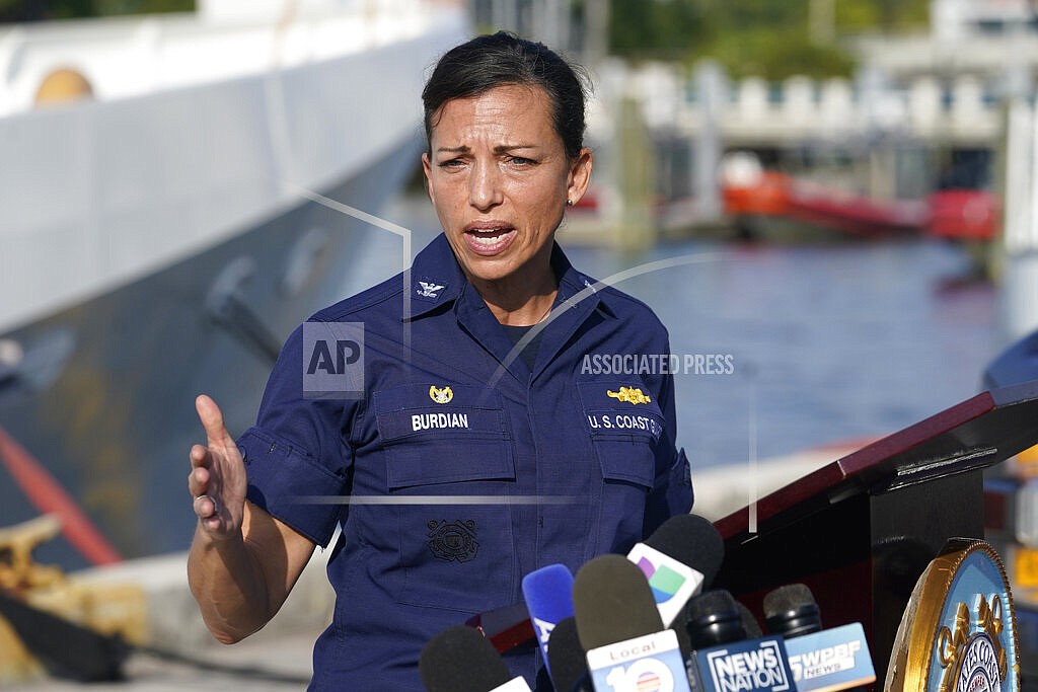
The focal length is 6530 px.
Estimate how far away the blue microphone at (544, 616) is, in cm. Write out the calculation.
Opposite edges: (521, 583), (550, 675)
Actual size across the view ≈ 8.3 cm
Size in pixels = sqrt((550 - 521)^2 + (675 - 583)^2) = 96 px
Depth = focal length * actual size / size in pixels = 6530 * 8.3 / 96 = 564.6 cm
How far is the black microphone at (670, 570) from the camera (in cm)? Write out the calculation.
Opposite edges: (650, 588), (720, 534)
Actual size across the view ≈ 7.6 cm
Size in pixels = sqrt((720 - 650)^2 + (588 - 534)^2) = 88 px
Depth = focal length * actual size / size in pixels = 6530 * 7.6 / 88 = 564.0 cm
